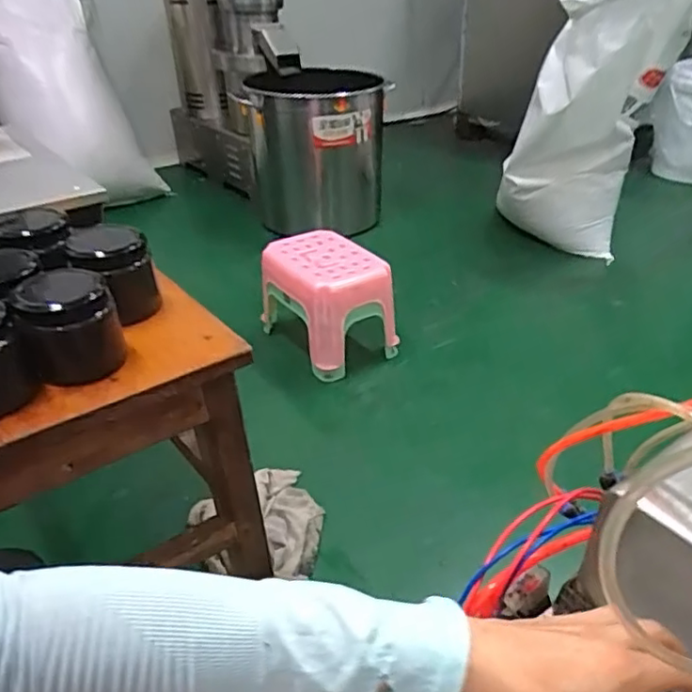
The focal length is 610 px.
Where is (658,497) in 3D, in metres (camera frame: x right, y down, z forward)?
(0.200, 0.098, 0.371)

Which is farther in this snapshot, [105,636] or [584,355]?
[584,355]

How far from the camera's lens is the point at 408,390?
1207mm

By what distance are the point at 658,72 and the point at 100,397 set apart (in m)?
1.459

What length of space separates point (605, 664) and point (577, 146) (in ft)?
4.796

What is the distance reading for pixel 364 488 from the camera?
105.4 centimetres

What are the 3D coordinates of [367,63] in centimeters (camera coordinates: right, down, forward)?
(8.6, -104.3, 240.1)

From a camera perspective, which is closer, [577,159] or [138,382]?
[138,382]

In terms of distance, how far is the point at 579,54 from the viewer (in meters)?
1.346

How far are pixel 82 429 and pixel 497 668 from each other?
13.06 inches

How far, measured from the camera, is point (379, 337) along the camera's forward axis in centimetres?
130.5

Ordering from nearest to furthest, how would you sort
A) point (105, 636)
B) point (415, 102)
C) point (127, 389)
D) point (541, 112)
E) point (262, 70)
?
point (105, 636)
point (127, 389)
point (541, 112)
point (262, 70)
point (415, 102)

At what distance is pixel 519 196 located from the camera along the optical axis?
1.633 m

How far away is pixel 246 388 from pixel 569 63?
0.994m

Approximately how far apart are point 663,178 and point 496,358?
3.994 ft

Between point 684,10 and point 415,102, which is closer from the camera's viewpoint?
point 684,10

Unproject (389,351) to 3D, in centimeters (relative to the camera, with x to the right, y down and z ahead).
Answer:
(9.6, 1.6, 131.1)

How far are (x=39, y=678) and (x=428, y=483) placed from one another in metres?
0.861

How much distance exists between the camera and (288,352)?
1.403 m

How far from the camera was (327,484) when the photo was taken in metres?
1.058

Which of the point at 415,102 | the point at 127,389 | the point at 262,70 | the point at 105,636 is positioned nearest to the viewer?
the point at 105,636

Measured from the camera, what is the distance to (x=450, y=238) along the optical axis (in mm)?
1731

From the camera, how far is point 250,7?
5.722 feet
